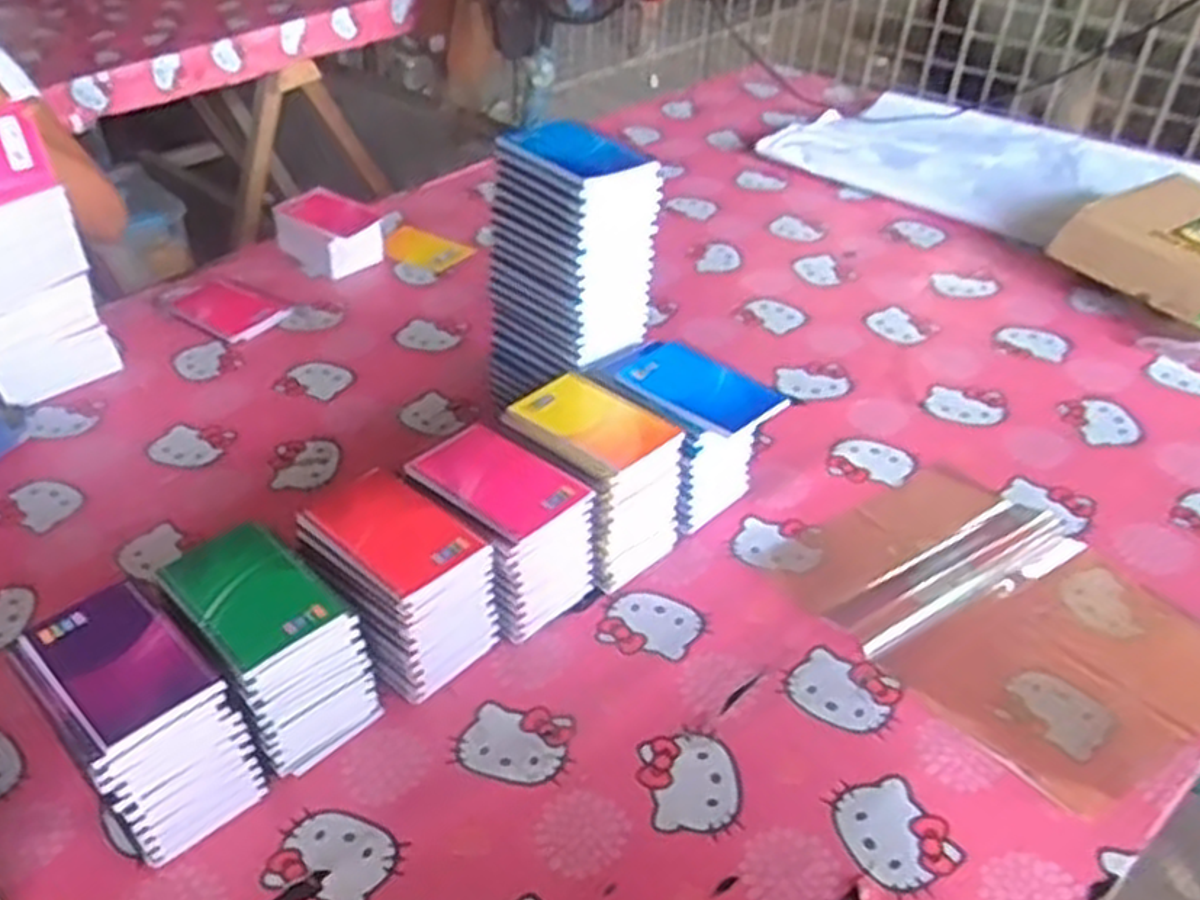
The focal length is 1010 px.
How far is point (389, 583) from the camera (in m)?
0.75
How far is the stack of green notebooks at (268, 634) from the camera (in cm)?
74.7
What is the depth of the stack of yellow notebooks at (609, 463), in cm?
89.1
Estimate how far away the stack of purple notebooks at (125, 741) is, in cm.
70.0
